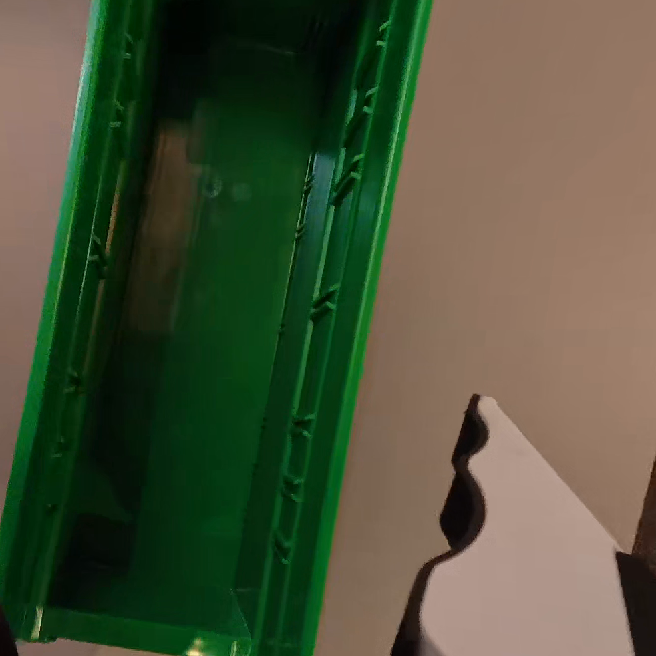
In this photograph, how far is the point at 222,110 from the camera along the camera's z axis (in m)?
0.281

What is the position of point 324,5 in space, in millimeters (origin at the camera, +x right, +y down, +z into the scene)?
(-8, -137, 275)

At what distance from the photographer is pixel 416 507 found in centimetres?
36.2

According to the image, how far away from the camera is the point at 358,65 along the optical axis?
0.940 feet

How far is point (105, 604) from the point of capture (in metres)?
0.202

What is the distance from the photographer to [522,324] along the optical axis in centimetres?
40.2

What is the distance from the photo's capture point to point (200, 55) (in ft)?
0.921

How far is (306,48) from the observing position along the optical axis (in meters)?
0.297

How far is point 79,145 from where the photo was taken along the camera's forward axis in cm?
17.7

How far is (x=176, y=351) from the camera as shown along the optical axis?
258 millimetres

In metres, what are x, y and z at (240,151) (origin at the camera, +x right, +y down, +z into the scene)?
(-0.047, -0.083, 0.281)
